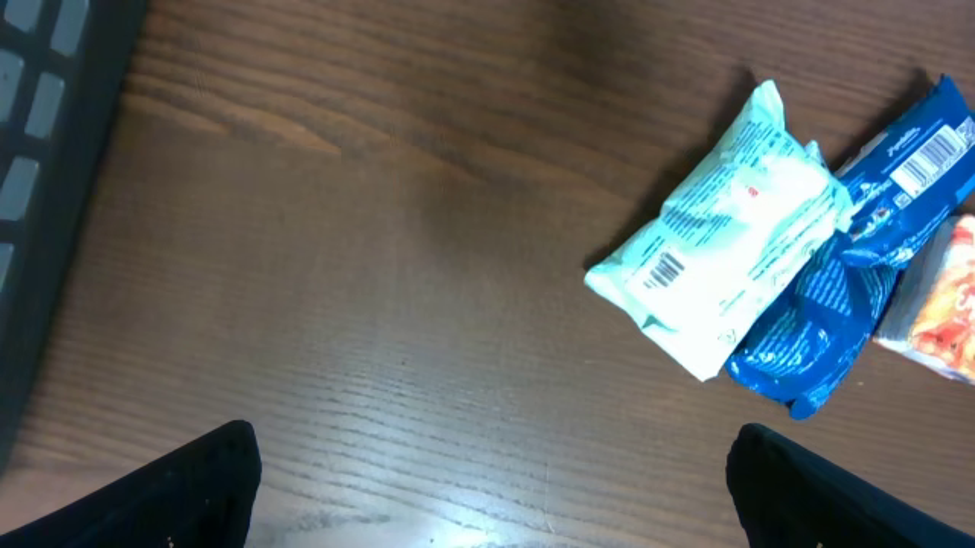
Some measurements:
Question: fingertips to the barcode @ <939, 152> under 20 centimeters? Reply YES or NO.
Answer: NO

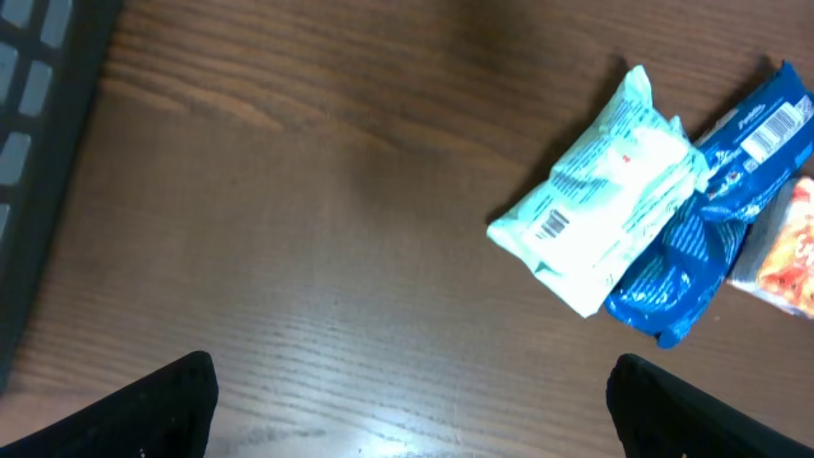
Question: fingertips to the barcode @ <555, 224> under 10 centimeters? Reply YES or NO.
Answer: NO

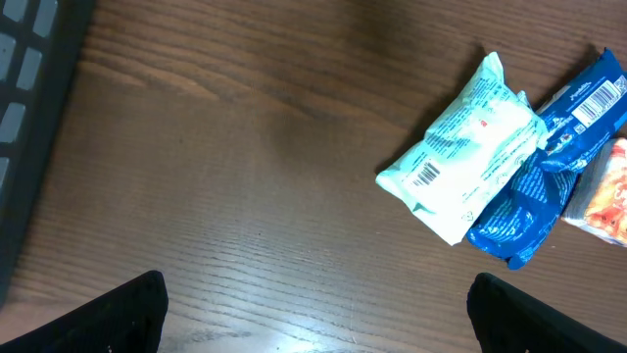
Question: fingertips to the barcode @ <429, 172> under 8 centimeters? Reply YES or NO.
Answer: NO

